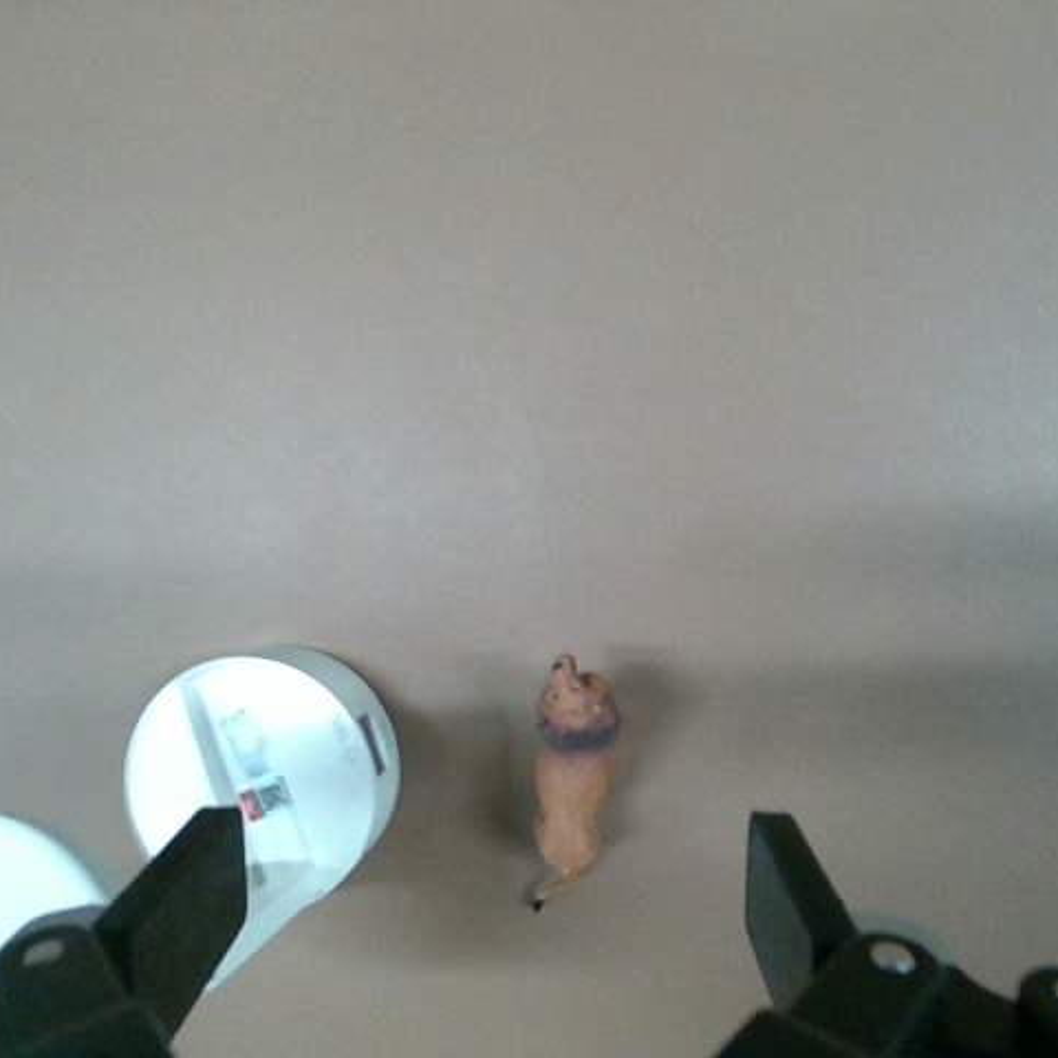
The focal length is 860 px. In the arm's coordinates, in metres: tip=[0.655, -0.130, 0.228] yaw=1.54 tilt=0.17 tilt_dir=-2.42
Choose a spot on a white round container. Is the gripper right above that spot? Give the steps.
White round container: pixel (292, 783)
Spot straight below the gripper: (573, 720)
Error right in the picture ≈ -0.129 m
Error up in the picture ≈ -0.036 m
Picture right, in the arm's axes = (cos(yaw), sin(yaw)) = (cos(1.54), sin(1.54)) = (0.031, 1.000)
Picture up, in the arm's axes = (-sin(yaw), cos(yaw)) = (-1.000, 0.031)
Move = error right · picture right + error up · picture up = -0.129 · (0.031, 1.000) + (-0.036) · (-1.000, 0.031) = (0.032, -0.130) m
Target = tip + move = (0.655, -0.130) + (0.032, -0.130) = (0.687, -0.260) m
Distance to move = √(0.032² + (-0.130)²) = 0.134 m
Lined up (within 0.02 m)? 0.134 ≥ 0.02, so no
